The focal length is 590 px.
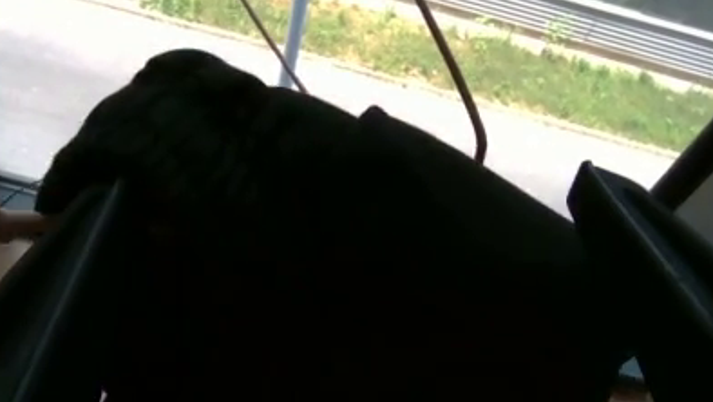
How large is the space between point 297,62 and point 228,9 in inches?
7.10

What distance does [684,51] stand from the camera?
1.162 metres

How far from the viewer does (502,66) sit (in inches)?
48.37

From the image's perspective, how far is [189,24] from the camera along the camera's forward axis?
120.6 cm

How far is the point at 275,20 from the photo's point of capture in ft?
3.943

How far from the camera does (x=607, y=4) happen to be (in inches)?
43.97

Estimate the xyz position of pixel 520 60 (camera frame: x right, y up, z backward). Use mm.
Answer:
(332, 286, -1218)

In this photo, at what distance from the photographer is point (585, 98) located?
1.263m

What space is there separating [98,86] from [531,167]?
102.1cm

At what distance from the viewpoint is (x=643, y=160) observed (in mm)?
1352

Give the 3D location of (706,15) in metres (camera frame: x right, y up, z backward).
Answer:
(0.641, 0.341, -1.113)

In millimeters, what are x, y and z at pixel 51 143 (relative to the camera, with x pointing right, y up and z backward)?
(-741, 139, -1371)

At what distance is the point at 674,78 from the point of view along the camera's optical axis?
1206 millimetres

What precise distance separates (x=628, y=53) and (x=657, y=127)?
0.677ft

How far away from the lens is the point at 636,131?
130.2cm
